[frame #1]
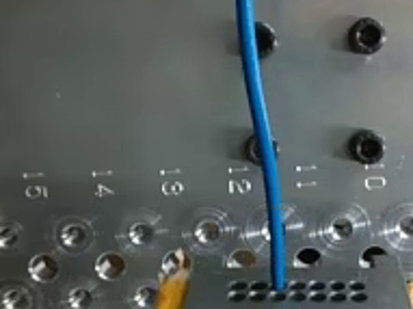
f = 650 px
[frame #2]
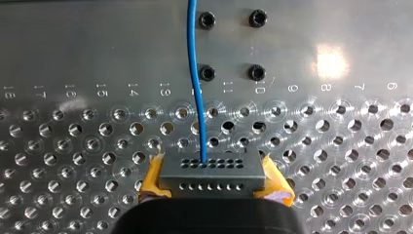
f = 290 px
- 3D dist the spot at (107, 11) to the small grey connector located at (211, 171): 4.8 in.
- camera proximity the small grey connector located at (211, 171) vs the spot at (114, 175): The small grey connector located at (211, 171).
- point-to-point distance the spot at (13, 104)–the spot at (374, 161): 9.3 in.
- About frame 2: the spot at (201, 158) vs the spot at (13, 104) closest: The spot at (201, 158).
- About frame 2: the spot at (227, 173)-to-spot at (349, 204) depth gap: 3.5 in.
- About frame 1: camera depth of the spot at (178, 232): 7.7 in.
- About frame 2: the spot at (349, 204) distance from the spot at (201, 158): 5.3 in.
